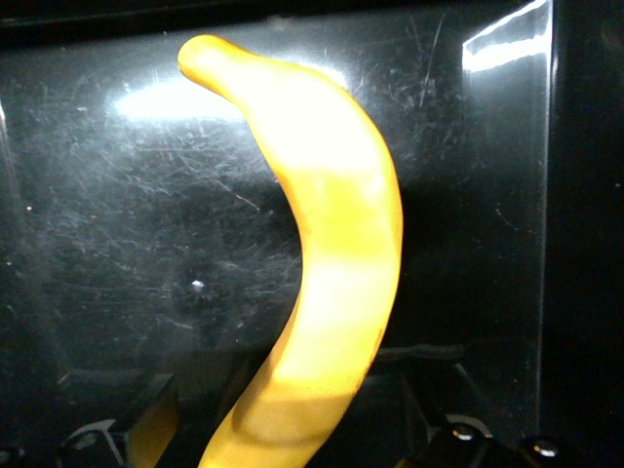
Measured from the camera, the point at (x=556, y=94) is 14 cm away.
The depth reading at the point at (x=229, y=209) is 15 cm.
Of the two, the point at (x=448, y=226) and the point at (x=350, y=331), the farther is the point at (x=448, y=226).
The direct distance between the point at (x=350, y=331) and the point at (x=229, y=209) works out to 8 cm.
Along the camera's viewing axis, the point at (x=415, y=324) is 17 cm out.
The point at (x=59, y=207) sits 15 cm from the camera.
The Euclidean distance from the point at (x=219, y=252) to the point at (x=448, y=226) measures 10 cm.
